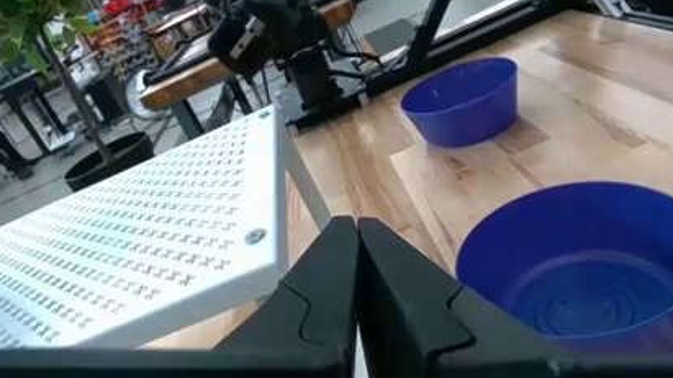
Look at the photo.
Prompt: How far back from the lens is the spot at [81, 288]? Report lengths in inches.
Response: Estimated at 10.0 inches.

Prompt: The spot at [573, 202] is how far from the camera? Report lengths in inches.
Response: 12.5 inches from the camera.

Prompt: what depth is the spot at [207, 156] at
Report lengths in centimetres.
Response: I'd say 35.0 centimetres.

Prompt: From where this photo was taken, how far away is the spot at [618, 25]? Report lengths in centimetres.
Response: Close to 61.5 centimetres.

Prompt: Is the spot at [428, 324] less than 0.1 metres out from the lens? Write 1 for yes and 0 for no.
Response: 1

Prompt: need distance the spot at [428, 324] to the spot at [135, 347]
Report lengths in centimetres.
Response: About 17.5 centimetres.

